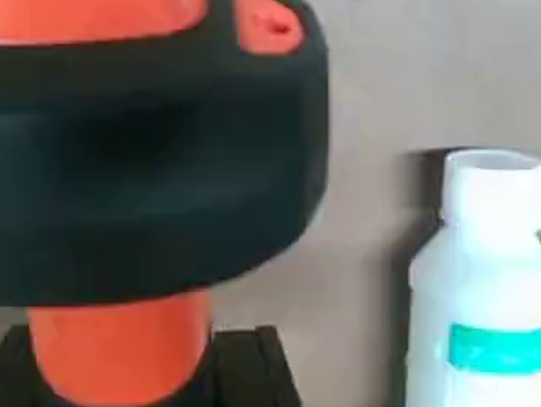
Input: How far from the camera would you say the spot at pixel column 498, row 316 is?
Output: Approx. 215 millimeters
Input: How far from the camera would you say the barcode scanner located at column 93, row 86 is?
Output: Approx. 70 millimeters
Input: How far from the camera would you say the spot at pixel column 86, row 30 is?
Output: Approx. 79 millimeters
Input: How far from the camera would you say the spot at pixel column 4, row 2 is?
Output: Approx. 83 millimeters
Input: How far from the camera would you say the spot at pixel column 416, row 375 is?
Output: Approx. 237 millimeters
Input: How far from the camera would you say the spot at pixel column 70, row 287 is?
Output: Approx. 75 millimeters
